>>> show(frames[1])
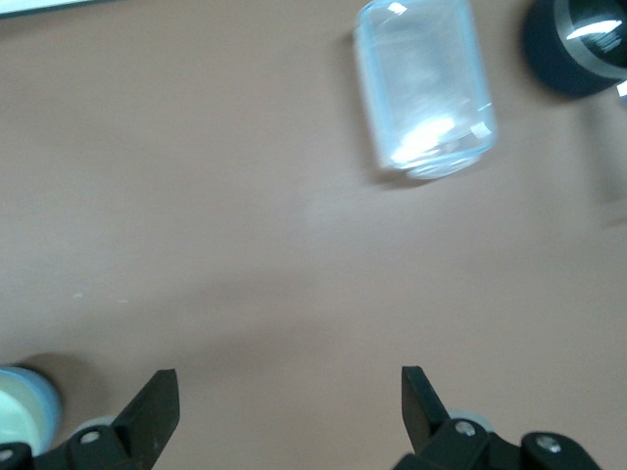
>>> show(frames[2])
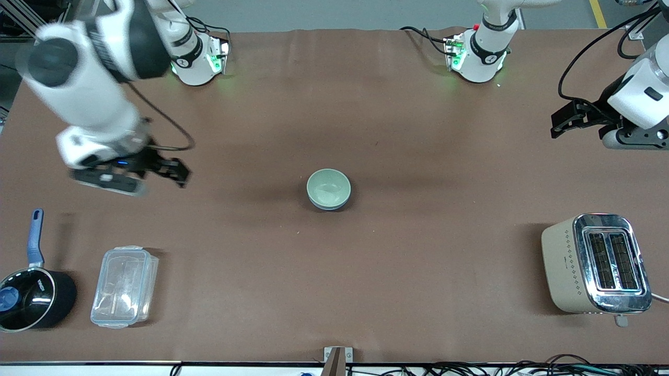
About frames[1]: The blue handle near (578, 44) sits 45.0 centimeters from the camera.
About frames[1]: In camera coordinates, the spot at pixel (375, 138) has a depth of 51.0 centimeters.
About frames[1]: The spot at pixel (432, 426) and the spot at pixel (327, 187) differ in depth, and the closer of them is the spot at pixel (432, 426).
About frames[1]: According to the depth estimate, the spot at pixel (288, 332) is 51.2 centimeters from the camera.
